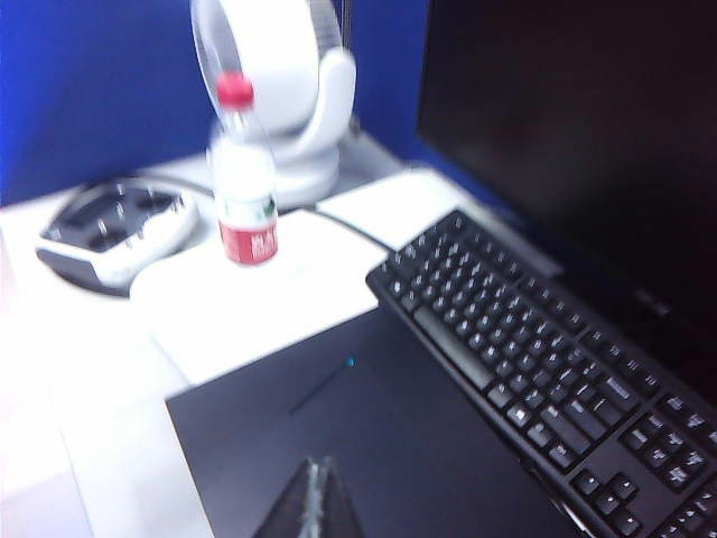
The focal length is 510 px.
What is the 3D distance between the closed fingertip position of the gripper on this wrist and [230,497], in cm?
34.8

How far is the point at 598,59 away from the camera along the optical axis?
0.36 m

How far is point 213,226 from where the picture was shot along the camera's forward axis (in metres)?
0.73

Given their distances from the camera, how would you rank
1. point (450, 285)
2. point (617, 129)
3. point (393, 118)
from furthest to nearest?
1. point (393, 118)
2. point (450, 285)
3. point (617, 129)

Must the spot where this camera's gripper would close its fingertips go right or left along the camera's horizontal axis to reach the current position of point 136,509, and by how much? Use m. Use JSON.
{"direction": "left", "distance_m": 0.178}

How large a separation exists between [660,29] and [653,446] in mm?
323

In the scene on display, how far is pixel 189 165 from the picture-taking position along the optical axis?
0.85 m

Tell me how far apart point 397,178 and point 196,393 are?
432 mm

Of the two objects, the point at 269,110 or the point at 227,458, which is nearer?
the point at 227,458

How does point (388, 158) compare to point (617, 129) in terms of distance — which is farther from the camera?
point (388, 158)

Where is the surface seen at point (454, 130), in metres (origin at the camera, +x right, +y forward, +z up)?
(0.091, 0.522, 0.140)

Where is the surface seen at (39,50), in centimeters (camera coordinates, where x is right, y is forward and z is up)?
(-40.8, 63.9, 27.2)

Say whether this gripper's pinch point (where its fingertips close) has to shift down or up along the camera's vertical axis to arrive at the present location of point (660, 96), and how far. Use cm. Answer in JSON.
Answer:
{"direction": "up", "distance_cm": 15.0}

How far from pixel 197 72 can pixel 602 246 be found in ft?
2.09

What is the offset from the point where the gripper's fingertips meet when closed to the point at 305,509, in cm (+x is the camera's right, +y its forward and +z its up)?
(-0.1, -1.2, -0.2)

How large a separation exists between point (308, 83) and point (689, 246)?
460mm

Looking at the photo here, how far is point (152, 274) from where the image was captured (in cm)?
59.1

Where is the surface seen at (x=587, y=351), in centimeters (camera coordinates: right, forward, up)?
(21.0, 48.3, -7.9)

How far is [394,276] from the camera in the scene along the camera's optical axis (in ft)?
1.91

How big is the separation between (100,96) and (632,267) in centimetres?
70.3

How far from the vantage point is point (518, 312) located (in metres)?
0.52

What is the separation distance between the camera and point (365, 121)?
903 millimetres

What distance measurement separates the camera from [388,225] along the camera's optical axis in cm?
67.6

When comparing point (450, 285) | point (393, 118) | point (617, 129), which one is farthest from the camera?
point (393, 118)

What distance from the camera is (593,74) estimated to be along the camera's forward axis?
37.0 cm

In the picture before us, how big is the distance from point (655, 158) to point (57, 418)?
0.55 meters
